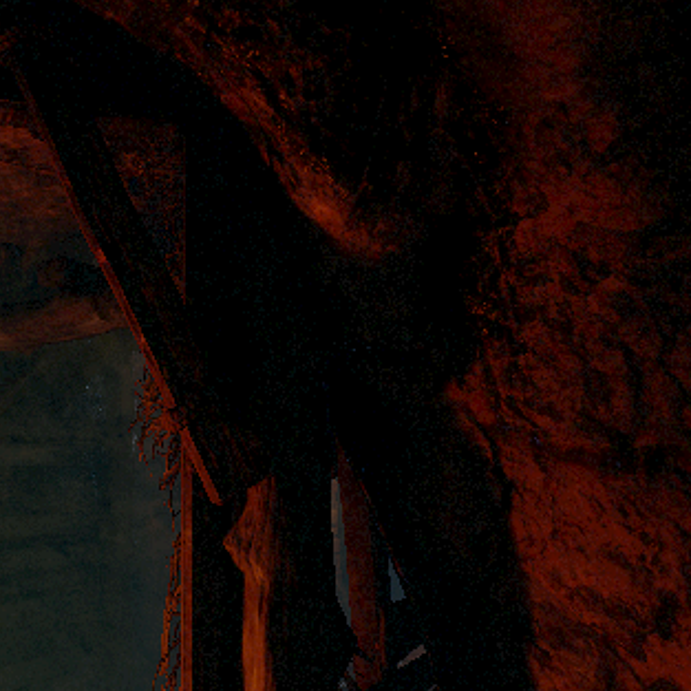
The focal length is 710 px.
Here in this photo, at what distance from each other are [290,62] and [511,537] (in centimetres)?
170

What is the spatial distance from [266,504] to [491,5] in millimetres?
1716

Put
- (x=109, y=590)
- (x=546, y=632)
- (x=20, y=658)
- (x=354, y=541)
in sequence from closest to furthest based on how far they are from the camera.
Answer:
1. (x=546, y=632)
2. (x=354, y=541)
3. (x=20, y=658)
4. (x=109, y=590)

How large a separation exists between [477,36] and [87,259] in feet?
14.6

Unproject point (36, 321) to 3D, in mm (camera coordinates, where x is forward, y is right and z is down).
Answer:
(4784, -2207, -180)

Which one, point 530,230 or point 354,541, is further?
point 354,541

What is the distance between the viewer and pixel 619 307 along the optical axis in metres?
2.25

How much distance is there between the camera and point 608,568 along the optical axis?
230cm

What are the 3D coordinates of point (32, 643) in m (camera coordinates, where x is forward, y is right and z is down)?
(7.21, -3.23, 3.01)

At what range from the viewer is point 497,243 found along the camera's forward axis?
247cm

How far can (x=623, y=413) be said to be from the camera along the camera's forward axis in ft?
7.44

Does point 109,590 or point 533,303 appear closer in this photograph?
point 533,303

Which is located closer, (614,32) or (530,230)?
(614,32)

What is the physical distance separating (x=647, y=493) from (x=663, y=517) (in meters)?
0.07

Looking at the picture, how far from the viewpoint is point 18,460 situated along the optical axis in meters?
6.94

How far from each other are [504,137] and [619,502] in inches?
46.0

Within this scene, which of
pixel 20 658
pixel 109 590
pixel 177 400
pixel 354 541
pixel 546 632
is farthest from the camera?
pixel 109 590

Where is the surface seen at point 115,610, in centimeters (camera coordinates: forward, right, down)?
(770, -251, 282)

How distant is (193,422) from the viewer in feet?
7.50

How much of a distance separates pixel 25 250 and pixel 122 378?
3.08 meters

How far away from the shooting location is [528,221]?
2353 millimetres

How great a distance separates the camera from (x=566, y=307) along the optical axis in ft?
7.63

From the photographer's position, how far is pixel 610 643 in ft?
7.56
